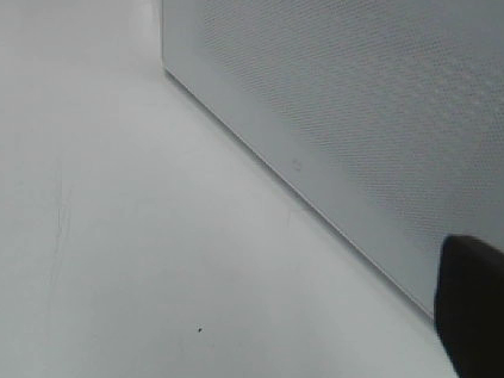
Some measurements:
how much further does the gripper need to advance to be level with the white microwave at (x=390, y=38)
211 millimeters
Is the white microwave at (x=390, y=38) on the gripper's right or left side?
right
